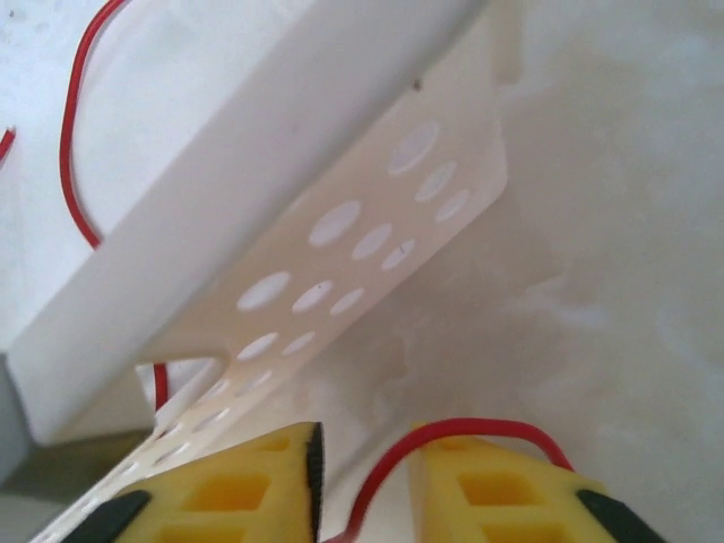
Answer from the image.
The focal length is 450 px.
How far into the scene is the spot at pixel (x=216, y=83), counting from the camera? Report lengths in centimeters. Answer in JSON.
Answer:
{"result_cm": 15.0}
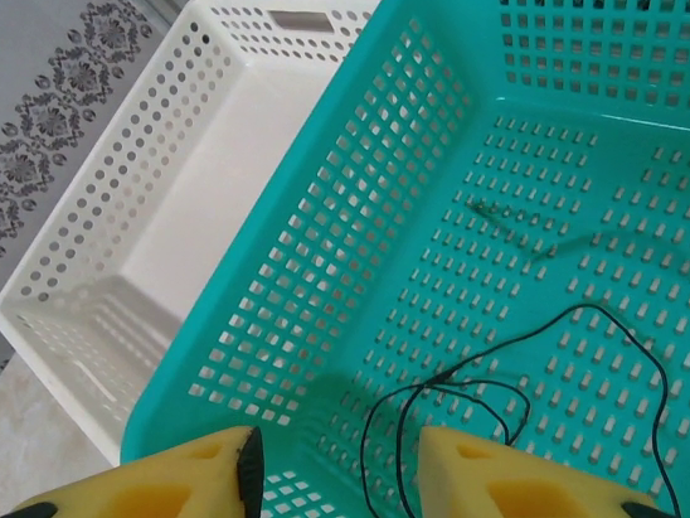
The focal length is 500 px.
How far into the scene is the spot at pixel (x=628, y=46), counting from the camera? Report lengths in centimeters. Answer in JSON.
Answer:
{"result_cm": 26.7}
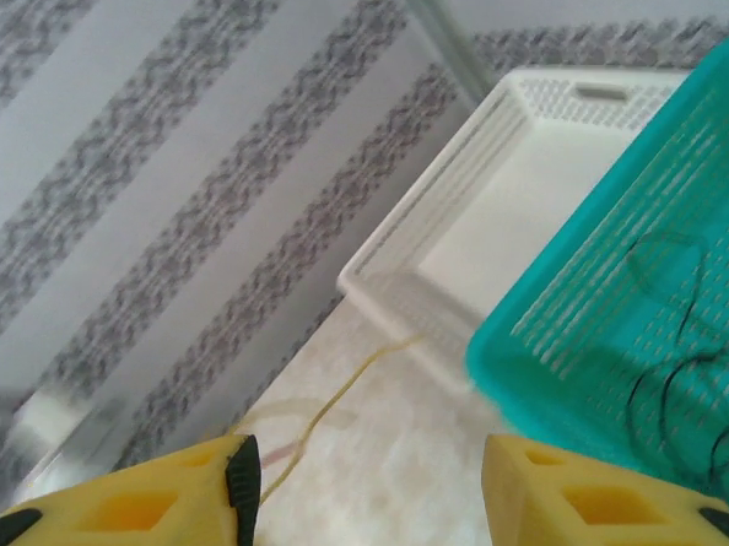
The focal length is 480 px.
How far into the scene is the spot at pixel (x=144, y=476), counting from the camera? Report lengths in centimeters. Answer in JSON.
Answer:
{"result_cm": 7.4}
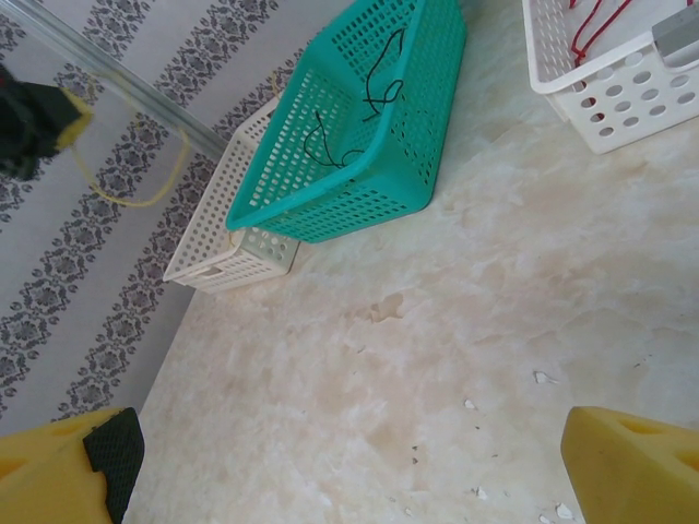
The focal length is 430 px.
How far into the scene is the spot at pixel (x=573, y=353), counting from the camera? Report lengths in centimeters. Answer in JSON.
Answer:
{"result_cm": 25.4}
